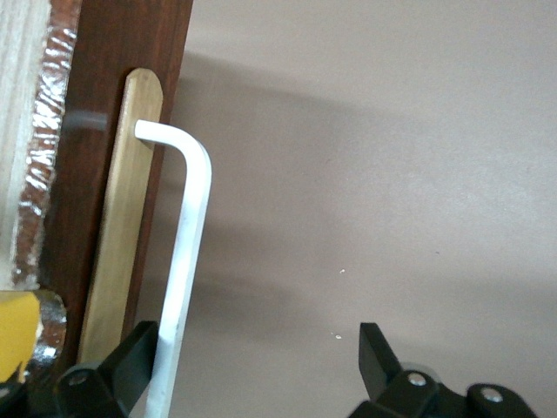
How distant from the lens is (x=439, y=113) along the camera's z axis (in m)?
0.269

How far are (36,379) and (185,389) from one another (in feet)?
0.660

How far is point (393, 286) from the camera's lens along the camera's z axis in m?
0.274

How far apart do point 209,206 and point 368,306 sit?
6.18 inches

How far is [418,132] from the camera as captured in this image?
271mm

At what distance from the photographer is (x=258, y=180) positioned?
0.284 meters

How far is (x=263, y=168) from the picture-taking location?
0.283 metres

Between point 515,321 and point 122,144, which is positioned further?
point 515,321

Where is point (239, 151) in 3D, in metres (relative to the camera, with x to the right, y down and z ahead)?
(-0.035, -0.051, 0.285)

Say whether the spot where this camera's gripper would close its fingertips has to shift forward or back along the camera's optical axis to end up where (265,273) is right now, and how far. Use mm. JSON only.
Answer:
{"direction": "forward", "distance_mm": 120}

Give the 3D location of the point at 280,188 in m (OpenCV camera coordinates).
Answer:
(0.000, -0.020, 0.282)

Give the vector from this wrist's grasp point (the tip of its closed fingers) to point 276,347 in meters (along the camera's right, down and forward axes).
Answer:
(0.006, 0.051, 0.120)

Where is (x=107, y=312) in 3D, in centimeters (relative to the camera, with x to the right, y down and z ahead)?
(-7.6, 4.3, 14.6)

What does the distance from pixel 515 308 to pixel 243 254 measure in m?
0.222

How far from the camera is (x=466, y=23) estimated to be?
26.5 centimetres

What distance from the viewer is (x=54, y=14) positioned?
4.39 inches

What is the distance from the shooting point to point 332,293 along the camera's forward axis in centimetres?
27.9

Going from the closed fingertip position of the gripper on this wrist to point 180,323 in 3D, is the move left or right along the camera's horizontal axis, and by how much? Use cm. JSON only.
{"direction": "left", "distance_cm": 3.2}

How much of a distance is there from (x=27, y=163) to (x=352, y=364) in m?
0.262

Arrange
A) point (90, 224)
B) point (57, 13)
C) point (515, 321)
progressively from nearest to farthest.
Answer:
point (57, 13)
point (90, 224)
point (515, 321)

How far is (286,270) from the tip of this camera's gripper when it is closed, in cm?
12.0

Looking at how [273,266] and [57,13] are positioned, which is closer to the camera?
[57,13]

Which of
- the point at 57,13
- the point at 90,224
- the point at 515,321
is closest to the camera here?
the point at 57,13

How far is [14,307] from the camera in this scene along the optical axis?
10.8 cm

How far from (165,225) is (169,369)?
170 mm

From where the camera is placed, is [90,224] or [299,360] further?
[299,360]
